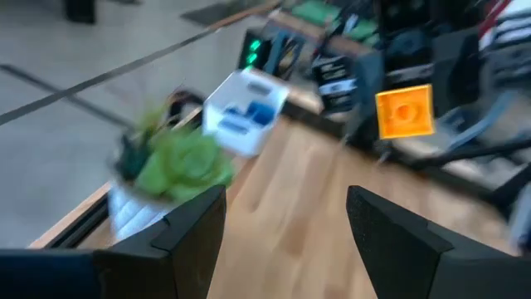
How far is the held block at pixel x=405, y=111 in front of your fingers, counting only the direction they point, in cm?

10.5 centimeters

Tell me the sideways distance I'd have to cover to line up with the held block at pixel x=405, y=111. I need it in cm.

9.4 centimeters to the right

